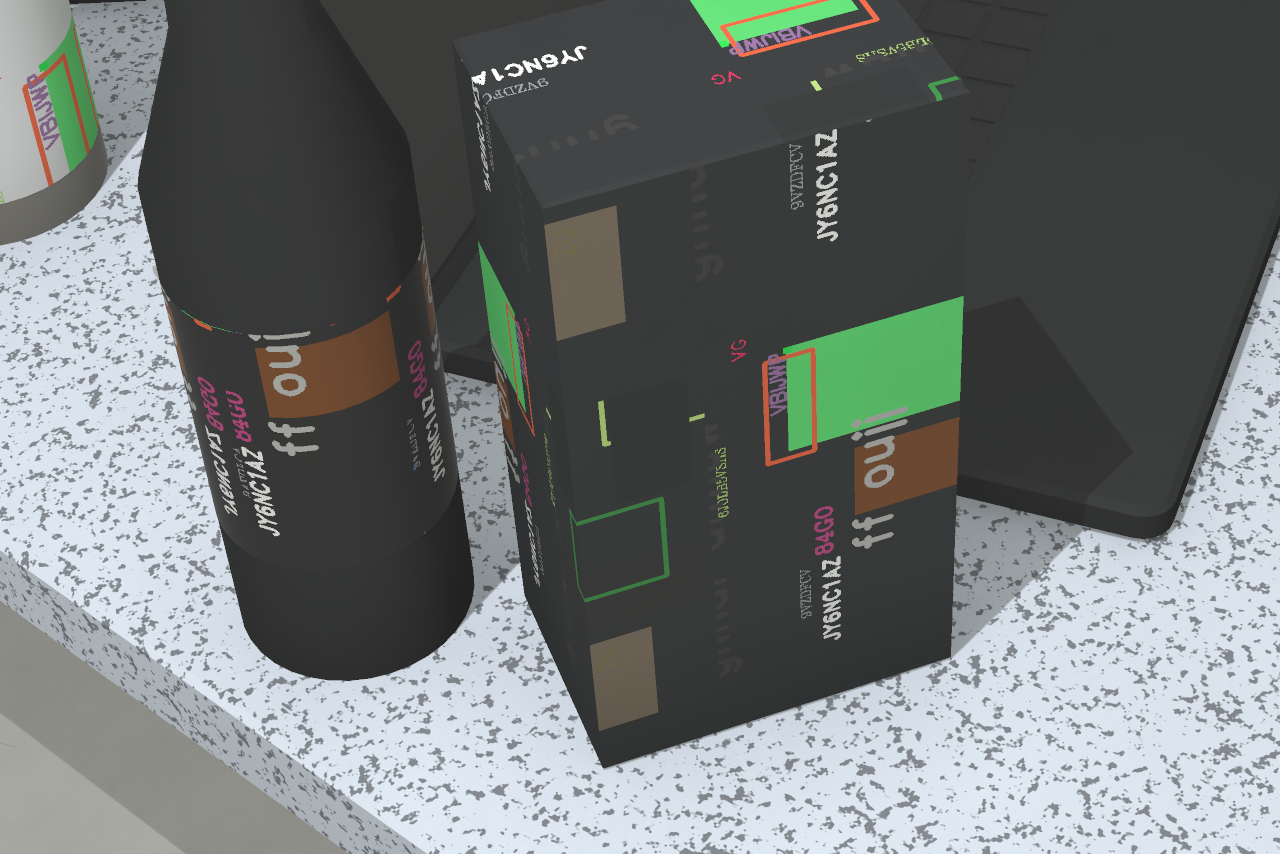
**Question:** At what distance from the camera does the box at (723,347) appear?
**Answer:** 549 mm

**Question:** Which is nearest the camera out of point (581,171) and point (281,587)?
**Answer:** point (581,171)

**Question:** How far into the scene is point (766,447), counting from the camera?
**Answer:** 573 mm

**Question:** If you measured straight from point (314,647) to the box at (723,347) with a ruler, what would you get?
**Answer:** 153 mm

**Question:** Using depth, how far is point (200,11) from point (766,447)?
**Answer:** 152 mm

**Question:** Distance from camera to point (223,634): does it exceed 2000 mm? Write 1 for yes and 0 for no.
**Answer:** 0

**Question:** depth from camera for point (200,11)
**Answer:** 532 mm

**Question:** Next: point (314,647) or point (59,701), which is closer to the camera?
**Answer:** point (314,647)

